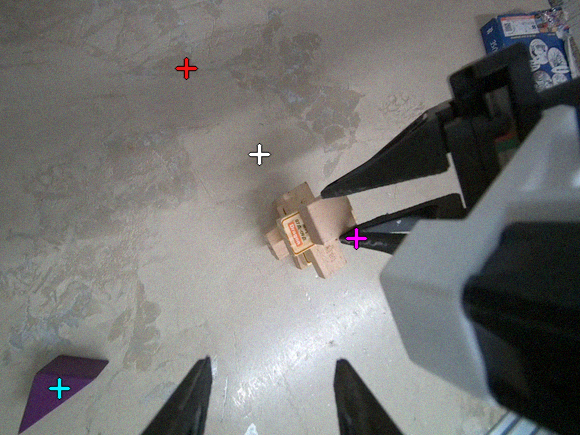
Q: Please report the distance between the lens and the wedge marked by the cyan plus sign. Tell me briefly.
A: 180 mm from the camera.
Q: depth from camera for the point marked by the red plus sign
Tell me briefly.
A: I'd say 255 mm.
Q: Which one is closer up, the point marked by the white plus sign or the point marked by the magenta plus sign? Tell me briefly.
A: That's the point marked by the magenta plus sign.
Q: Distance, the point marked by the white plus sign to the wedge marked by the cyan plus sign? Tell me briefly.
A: I get 255 mm.
